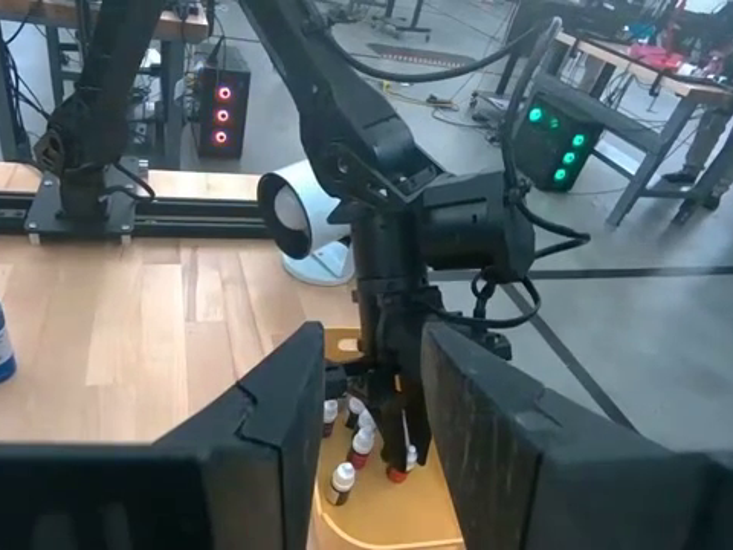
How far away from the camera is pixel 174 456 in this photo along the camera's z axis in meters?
0.037

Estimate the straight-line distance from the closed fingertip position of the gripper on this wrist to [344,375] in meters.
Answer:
0.261

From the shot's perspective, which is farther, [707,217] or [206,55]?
[707,217]

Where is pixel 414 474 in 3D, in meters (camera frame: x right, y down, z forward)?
(0.043, 0.181, 0.457)

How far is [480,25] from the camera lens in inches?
197.64

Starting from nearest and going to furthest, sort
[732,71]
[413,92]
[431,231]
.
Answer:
1. [431,231]
2. [732,71]
3. [413,92]

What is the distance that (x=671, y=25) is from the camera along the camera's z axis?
299.7 centimetres

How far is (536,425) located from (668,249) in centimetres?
341.7

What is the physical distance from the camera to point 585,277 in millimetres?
2530

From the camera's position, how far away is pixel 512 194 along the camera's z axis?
1.112ft

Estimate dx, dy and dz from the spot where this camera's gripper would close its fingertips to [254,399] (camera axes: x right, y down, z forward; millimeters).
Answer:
(-17, 1, -39)

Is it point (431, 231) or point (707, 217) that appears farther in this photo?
point (707, 217)

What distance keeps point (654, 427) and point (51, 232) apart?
192.5 centimetres

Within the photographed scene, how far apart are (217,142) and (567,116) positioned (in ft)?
7.030

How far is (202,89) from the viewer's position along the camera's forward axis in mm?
2461

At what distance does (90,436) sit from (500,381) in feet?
1.426

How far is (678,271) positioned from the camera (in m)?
2.849

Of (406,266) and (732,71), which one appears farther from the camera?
(732,71)

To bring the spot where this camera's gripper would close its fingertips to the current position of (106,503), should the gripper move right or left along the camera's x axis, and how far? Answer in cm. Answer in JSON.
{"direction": "left", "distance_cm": 1.9}

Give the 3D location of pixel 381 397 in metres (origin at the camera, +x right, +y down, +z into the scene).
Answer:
(0.010, 0.094, 0.382)

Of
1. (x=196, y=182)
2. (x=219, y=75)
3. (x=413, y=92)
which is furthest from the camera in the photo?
(x=413, y=92)

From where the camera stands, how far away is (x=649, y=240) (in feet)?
10.029

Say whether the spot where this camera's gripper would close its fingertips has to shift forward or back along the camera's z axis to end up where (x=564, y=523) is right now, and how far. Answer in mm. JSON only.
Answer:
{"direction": "back", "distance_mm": 56}

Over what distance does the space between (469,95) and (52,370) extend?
463.1 cm

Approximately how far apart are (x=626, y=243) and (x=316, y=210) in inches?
112.16

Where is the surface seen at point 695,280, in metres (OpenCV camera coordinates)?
(1.739, 0.027, 2.776)

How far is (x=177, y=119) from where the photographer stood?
200.3cm
